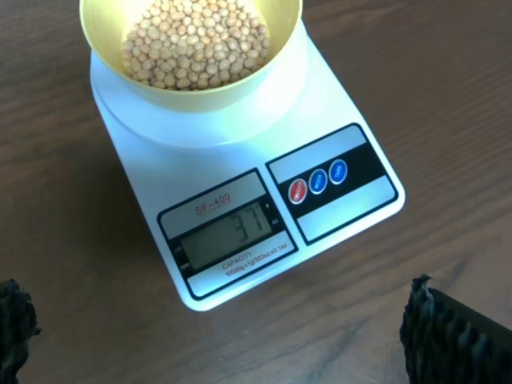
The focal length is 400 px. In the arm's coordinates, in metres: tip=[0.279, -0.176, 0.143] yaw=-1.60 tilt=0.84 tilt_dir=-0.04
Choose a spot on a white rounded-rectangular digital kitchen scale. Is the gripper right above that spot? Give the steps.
White rounded-rectangular digital kitchen scale: at (219, 164)
Where the gripper would land: (218, 322)
Gap right in the image: about 0.000 m
Gap up in the image: about 0.090 m
Image right, in the arm's axes = (cos(yaw), sin(yaw)) = (cos(-1.60), sin(-1.60)) = (-0.029, -1.000)
Image up, in the arm's axes = (-sin(yaw), cos(yaw)) = (1.000, -0.029)
Move = gap right * image right + gap up * image up = 0.000 * (-0.029, -1.000) + 0.090 * (1.000, -0.029) = (0.090, -0.003) m
New position = tip + move = (0.279, -0.176) + (0.090, -0.003) = (0.369, -0.179) m
Length of the move = sqrt(0.090^2 + (-0.003)^2) = 0.090 m
Lined up (within 0.02 m)? 0.090 >= 0.02, so no
